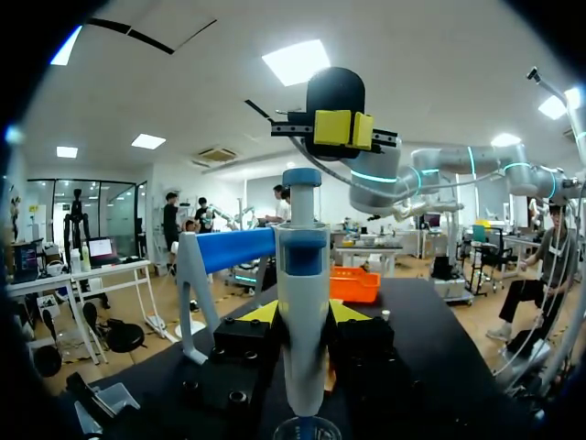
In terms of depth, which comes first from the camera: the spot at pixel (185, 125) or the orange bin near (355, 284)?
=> the orange bin near (355, 284)
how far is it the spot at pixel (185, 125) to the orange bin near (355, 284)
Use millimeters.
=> roughly 3264 mm
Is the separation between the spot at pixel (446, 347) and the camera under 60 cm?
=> yes
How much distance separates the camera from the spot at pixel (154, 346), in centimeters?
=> roughly 111 cm
